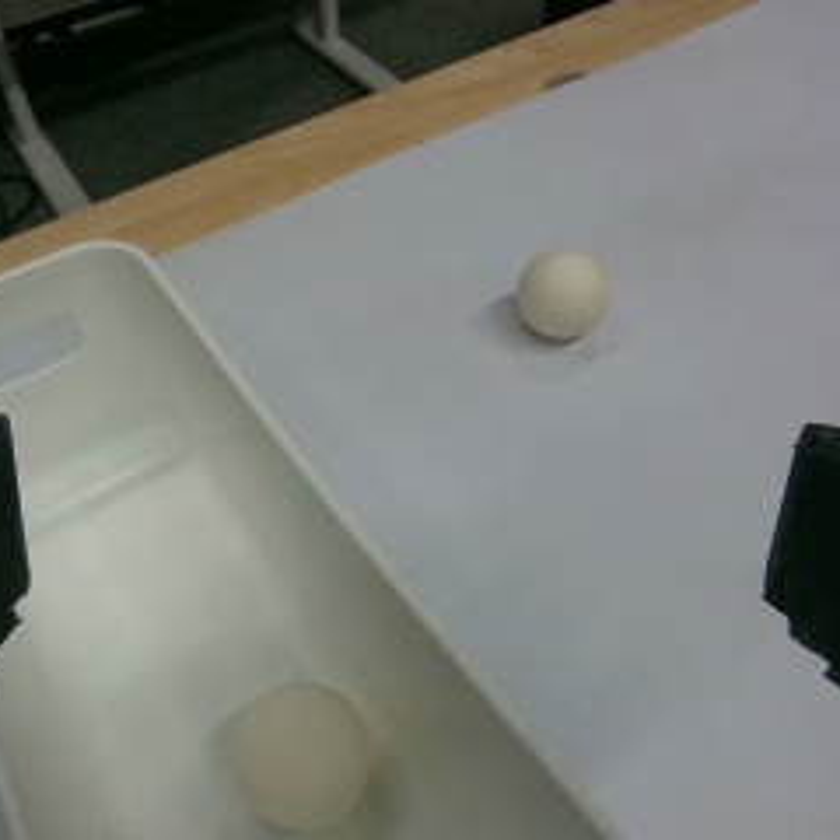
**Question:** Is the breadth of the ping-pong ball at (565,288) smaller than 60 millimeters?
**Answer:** Yes.

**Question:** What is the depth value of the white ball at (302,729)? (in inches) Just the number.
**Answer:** 8.5

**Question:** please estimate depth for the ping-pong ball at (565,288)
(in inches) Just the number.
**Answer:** 12.7

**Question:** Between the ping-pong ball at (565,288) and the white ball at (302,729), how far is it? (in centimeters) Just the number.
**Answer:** 21.0

